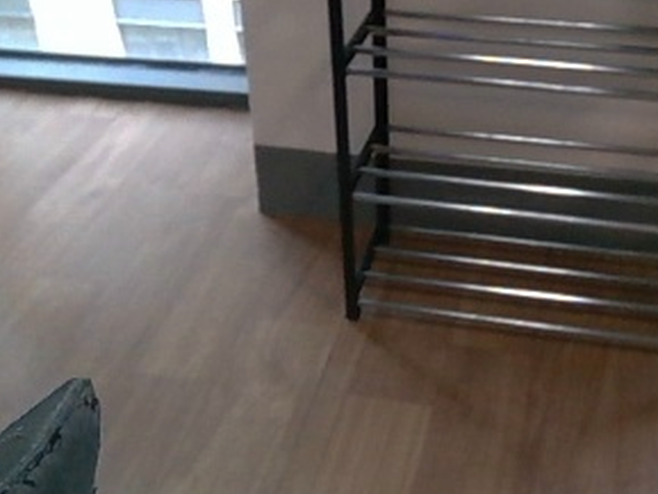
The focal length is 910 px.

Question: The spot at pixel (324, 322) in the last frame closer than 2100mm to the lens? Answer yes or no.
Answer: Yes

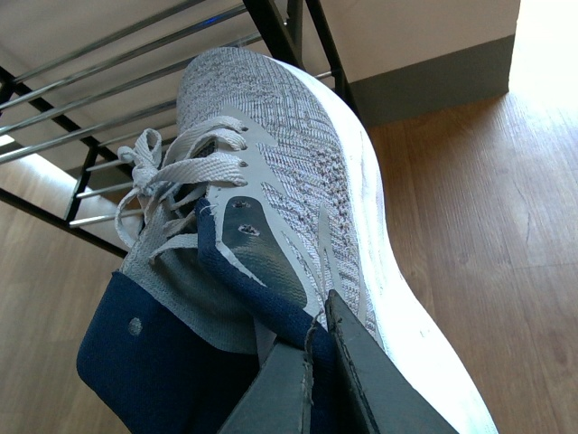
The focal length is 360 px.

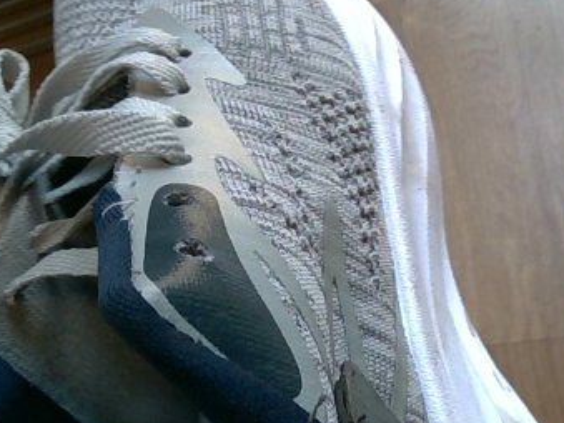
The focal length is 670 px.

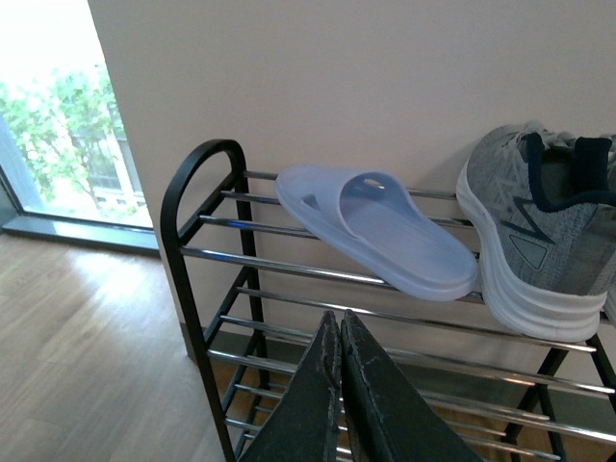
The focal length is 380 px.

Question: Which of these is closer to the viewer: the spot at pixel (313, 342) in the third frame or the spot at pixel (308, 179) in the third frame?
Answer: Measured from the camera, the closer of the spot at pixel (313, 342) in the third frame and the spot at pixel (308, 179) in the third frame is the spot at pixel (313, 342) in the third frame.

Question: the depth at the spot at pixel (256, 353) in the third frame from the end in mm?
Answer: The photo places the spot at pixel (256, 353) in the third frame from the end at a depth of 106mm.

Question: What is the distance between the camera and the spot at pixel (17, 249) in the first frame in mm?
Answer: The depth at the spot at pixel (17, 249) in the first frame is 1310mm.

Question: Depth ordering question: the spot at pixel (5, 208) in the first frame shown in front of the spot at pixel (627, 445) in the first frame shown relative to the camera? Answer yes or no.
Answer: No

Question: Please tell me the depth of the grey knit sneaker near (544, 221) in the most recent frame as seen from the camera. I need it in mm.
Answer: The photo places the grey knit sneaker near (544, 221) in the most recent frame at a depth of 260mm.

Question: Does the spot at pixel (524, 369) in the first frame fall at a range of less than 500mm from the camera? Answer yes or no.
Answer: No

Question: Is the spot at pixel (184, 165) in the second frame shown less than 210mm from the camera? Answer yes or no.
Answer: Yes

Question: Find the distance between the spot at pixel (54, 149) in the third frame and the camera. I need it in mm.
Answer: The spot at pixel (54, 149) in the third frame sits 116mm from the camera.

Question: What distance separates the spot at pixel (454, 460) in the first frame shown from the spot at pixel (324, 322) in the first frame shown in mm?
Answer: From the spot at pixel (454, 460) in the first frame shown to the spot at pixel (324, 322) in the first frame shown it is 265mm.

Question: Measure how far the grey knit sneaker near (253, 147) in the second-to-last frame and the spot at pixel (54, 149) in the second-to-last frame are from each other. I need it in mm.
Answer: As the crow flies, the grey knit sneaker near (253, 147) in the second-to-last frame to the spot at pixel (54, 149) in the second-to-last frame is 36mm.

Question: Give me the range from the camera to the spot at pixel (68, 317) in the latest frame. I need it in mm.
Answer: The depth at the spot at pixel (68, 317) in the latest frame is 1071mm.

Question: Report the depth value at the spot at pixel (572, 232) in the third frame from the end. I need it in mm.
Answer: The depth at the spot at pixel (572, 232) in the third frame from the end is 499mm.

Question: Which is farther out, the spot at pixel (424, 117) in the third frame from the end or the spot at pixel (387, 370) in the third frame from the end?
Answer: Of the spot at pixel (424, 117) in the third frame from the end and the spot at pixel (387, 370) in the third frame from the end, the one sitting further away is the spot at pixel (424, 117) in the third frame from the end.

